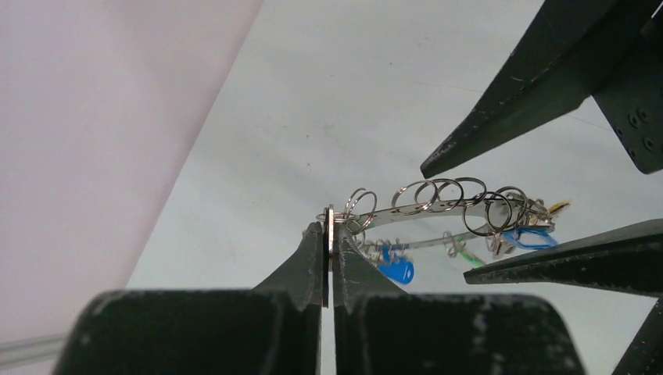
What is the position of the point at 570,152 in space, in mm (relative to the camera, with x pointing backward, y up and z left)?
(-367, 39, -260)

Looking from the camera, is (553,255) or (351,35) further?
(351,35)

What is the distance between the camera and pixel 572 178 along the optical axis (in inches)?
14.23

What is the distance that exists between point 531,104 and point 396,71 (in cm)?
39.4

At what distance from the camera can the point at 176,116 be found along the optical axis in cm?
63.6

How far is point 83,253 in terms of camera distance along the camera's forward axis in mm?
616

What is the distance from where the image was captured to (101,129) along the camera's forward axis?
0.547 metres

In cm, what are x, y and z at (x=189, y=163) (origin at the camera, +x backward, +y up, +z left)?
(-67.0, 4.9, 28.9)

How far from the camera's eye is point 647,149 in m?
0.123

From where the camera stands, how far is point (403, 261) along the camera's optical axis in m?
0.427

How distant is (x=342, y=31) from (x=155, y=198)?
1.587 feet

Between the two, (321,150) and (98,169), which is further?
(98,169)

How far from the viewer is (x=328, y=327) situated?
7.6 centimetres

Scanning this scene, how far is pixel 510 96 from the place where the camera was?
0.117m

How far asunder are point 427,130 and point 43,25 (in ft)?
1.732

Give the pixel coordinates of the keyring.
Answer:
(426, 216)

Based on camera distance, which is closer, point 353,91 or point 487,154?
point 487,154

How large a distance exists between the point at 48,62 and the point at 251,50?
313 millimetres
